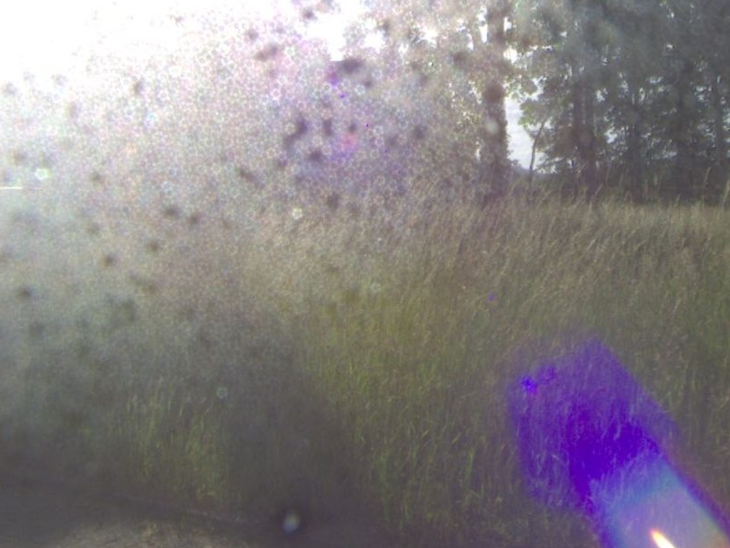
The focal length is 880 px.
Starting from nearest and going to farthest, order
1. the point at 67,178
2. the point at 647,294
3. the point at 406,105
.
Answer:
the point at 647,294, the point at 406,105, the point at 67,178

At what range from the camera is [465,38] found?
19.6m

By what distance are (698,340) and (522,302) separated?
880 mm

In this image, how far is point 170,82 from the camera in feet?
81.9

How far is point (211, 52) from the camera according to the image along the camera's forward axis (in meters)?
27.1

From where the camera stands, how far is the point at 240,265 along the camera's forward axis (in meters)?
5.92

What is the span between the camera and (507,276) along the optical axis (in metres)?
4.97

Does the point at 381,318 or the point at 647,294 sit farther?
the point at 381,318

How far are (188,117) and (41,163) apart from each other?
96.1ft

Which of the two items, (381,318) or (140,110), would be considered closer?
(381,318)

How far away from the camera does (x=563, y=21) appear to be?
1823cm

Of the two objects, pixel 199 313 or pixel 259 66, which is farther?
pixel 259 66

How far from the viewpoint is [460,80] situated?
19582 mm

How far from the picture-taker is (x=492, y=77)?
19.5 meters

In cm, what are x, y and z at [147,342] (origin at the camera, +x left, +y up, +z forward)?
(134, -40, 561)

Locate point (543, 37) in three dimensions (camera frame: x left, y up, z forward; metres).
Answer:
(-4.13, 5.25, 19.89)

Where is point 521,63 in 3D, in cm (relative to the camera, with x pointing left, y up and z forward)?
(-388, 499, 2136)

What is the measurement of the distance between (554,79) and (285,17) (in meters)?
6.41

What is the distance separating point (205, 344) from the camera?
5.10 metres

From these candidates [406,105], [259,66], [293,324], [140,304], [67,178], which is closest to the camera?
[293,324]

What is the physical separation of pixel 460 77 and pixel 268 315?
51.3 ft

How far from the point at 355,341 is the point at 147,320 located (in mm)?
1356

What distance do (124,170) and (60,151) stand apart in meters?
38.3
